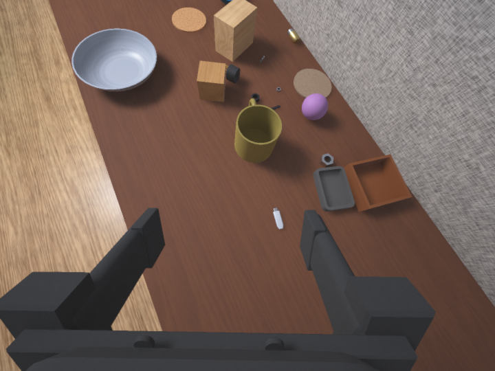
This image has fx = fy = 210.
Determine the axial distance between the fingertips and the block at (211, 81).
Approximately 39.5 cm.
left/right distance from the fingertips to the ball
Right by 15.3 cm.
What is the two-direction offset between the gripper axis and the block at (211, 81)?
Left by 7.3 cm, then up by 9.5 cm.
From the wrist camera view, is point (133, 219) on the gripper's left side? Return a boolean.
True
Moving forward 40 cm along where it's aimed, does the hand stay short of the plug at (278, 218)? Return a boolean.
False
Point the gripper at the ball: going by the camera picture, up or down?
Up.
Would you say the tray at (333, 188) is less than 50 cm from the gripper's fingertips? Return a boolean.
True
